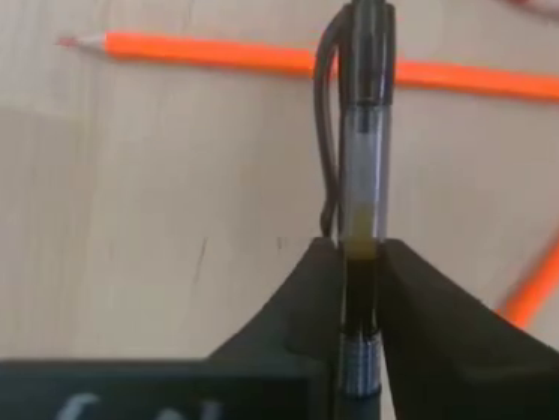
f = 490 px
> What's the distance from my viewpoint to the surface at (346, 107)? (in cm) Format: JSON
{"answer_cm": 9.1}
> How far is the orange pencils at (429, 75) from me, looking through this camera? (in cm) Format: JSON
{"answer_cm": 14.3}
> The surface at (146, 213) — depth? (in cm) Format: JSON
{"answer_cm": 15.4}
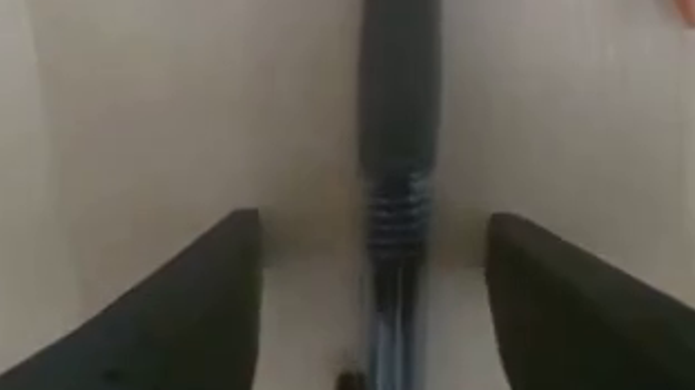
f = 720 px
> What's the distance from my viewpoint to the surface at (108, 61)? (in cm) Format: JSON
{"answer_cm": 10.3}
> How far is the black pen at (399, 76) from me, looking through this camera? (in cm) Format: JSON
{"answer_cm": 10.0}
> The surface at (130, 74) — depth? (in cm) Format: JSON
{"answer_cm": 10.3}
